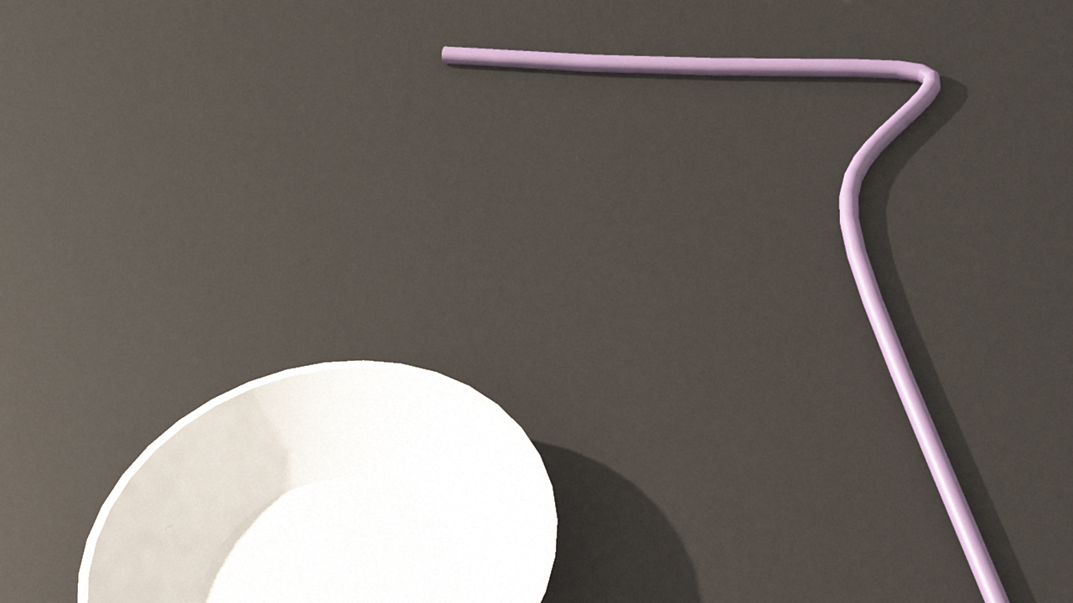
Question: I'm trying to figure out if the spot at (558, 142) or the spot at (1018, 453) is closer to the camera. Which?
Answer: the spot at (1018, 453)

Question: Would the spot at (181, 543) be more than 88 cm from the camera in this shot? True or false?
Answer: false

Question: what depth is the spot at (853, 173) at
(in cm)
Answer: 73.3 cm

Question: How much distance separates the camera from the spot at (1008, 232) (cm)?
Answer: 71.2 cm

Question: At what distance from the camera does the spot at (697, 239) appear (cm)?
Answer: 73.2 cm

Question: Give the depth of the spot at (425, 486) relative to the camera. (in cm)
Answer: 66.9 cm

